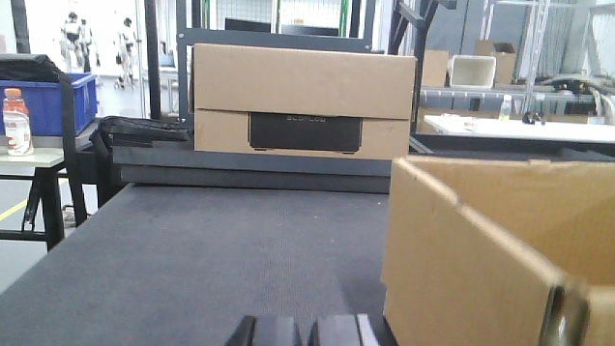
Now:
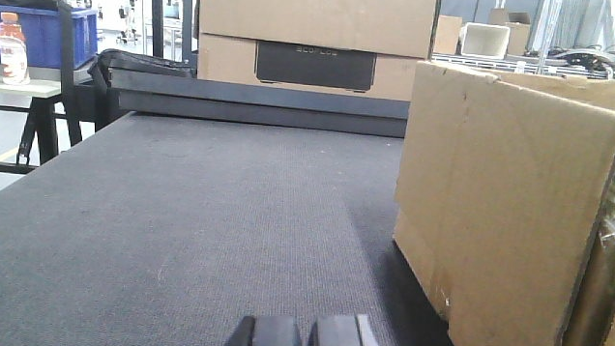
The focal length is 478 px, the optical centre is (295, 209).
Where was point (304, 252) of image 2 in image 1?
hidden
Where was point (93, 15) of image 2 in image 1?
[92, 81]
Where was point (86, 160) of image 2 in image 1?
[92, 244]
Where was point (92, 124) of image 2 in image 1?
[94, 186]
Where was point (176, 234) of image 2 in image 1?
[179, 325]
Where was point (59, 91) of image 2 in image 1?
[62, 159]
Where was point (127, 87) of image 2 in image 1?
[127, 162]
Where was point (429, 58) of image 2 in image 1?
[412, 118]
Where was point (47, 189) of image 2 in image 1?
[57, 281]
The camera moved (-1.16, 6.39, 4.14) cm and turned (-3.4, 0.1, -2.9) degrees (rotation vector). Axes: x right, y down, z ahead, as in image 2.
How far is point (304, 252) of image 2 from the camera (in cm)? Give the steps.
Match in image 1: hidden, so can't triangulate
Estimated depth ≈ 48.6 cm
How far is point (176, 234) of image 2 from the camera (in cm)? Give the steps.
Match in image 1: (179, 325)
Lens distortion: small
Corrected for the turn = (179, 325) rotated by (3.4, -0.1, 2.9) degrees = (175, 289)
Shift in y = 289 − 234 = 55 px
Pixels from centre = 289 − 209 = 80 px
Depth = (focal length × move down − pixels from centre × move ahead) / shift = (478 × 6.39 − 80 × 4.14) / 55 = (3054.42 − 331.2) / 55 = 2723.22 / 55 = 49.5 cm
